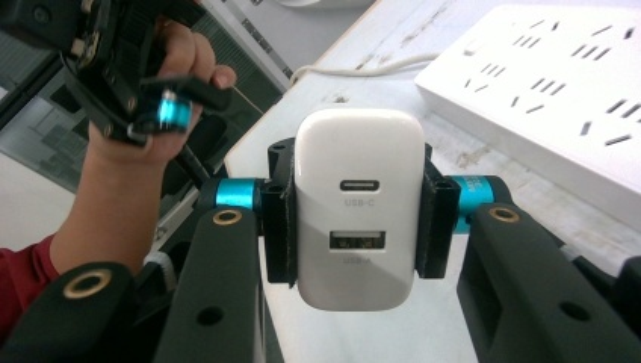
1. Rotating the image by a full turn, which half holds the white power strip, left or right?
right
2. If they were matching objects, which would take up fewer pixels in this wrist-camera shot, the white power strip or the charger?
the white power strip
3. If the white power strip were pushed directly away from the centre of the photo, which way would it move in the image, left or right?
right
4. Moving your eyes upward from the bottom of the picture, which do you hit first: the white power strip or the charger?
the charger
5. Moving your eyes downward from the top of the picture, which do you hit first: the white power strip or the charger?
the white power strip
